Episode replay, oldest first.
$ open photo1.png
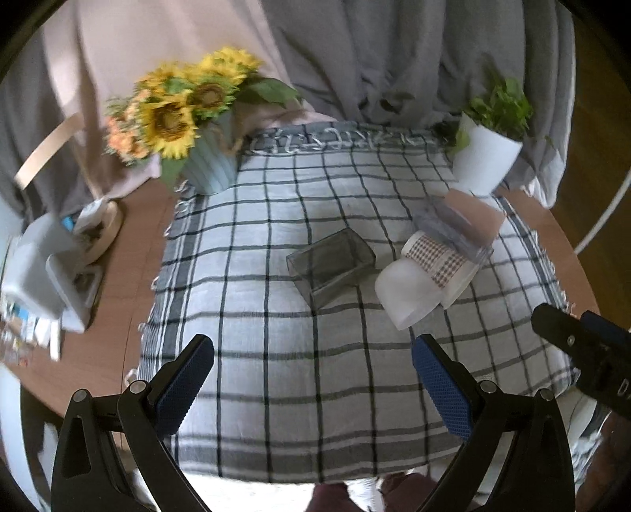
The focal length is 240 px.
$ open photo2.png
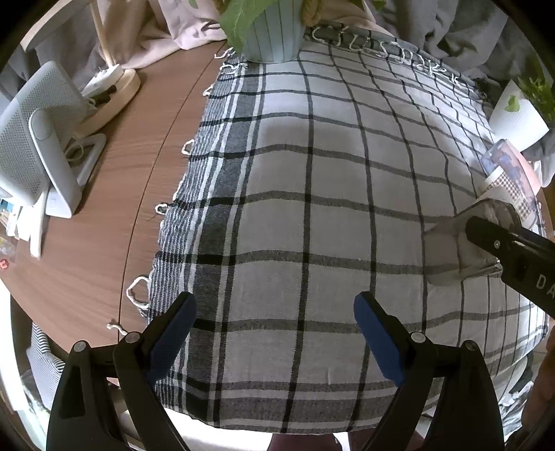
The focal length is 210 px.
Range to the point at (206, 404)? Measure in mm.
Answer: 130 millimetres
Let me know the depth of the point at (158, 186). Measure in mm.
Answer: 195 millimetres
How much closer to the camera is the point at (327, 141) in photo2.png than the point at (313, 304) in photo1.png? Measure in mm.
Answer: 99 millimetres
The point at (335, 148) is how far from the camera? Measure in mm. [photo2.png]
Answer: 199 millimetres
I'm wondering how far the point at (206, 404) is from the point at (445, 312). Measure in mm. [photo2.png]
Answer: 235 millimetres
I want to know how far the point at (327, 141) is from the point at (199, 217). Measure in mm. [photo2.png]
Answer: 148 millimetres
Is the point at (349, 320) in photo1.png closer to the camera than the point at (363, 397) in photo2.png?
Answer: nope
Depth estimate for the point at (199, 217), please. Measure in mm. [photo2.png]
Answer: 178 millimetres
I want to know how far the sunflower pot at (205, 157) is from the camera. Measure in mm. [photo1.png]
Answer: 348 millimetres
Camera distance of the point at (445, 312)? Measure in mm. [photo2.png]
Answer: 148 millimetres
